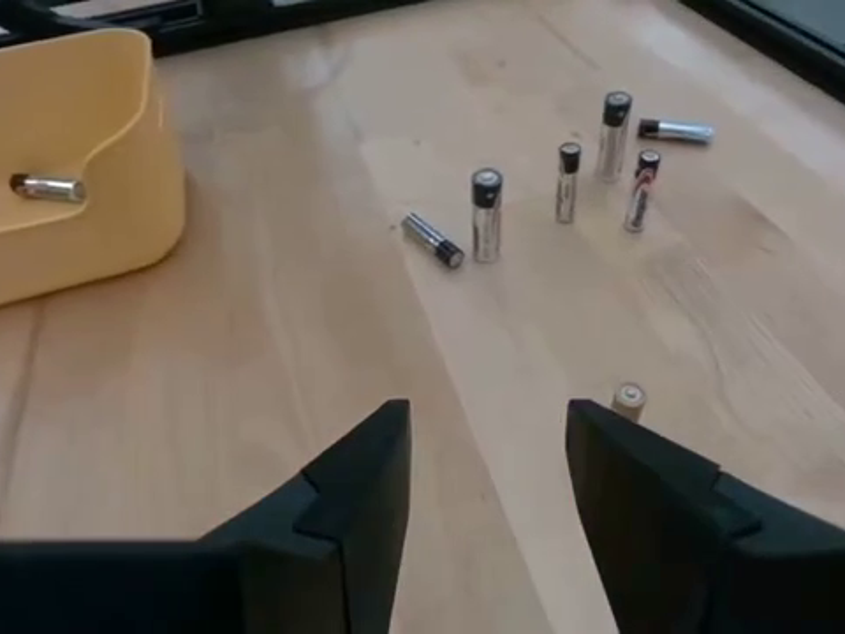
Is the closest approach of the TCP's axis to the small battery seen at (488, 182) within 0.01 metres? No.
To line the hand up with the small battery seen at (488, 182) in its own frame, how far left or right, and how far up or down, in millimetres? right 12, then up 22
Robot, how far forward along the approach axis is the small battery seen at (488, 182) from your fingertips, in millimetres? 166
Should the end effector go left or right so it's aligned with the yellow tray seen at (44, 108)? left
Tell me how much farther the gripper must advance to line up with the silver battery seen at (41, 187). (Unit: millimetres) 258
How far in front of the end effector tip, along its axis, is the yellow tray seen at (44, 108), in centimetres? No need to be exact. 27
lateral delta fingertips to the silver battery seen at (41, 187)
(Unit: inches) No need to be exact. left 10
